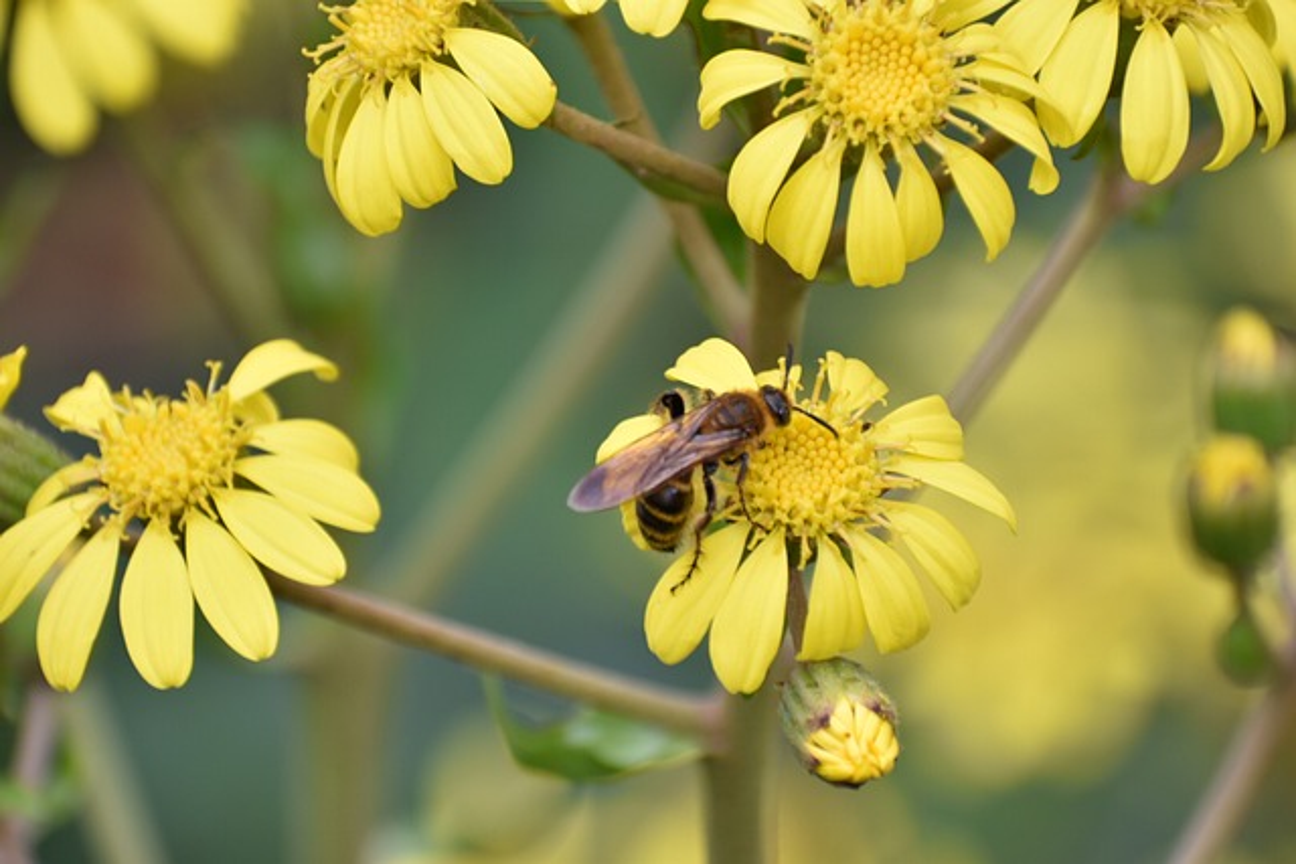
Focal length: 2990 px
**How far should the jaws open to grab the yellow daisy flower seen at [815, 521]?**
about 3.5 centimeters

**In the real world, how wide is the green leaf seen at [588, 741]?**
about 0.8 centimeters

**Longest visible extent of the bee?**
about 2.3 centimeters

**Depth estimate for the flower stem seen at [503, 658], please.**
about 29.7 centimeters

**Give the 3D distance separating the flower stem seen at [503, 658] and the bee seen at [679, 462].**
about 3.0 centimeters

